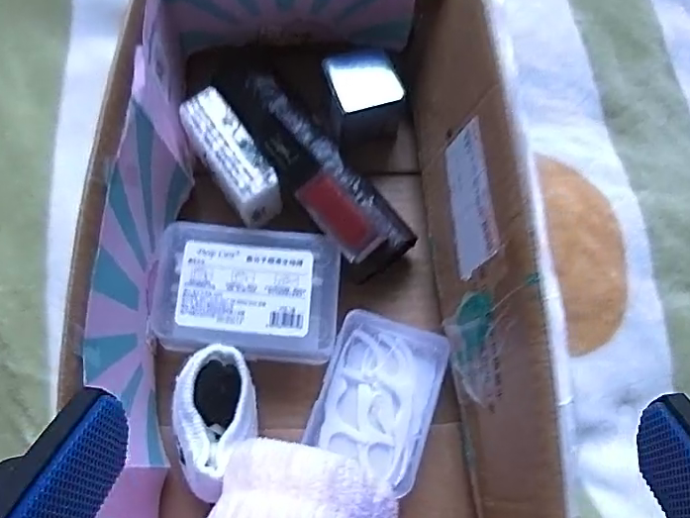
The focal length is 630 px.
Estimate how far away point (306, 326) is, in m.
0.299
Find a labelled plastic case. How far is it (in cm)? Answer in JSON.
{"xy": [246, 278], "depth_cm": 30.5}
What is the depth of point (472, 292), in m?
0.290
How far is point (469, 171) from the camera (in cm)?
29.7
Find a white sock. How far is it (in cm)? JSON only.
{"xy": [214, 422], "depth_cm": 27.1}
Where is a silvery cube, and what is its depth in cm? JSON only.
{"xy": [365, 95], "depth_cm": 34.2}
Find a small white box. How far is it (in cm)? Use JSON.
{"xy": [232, 155], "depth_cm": 30.8}
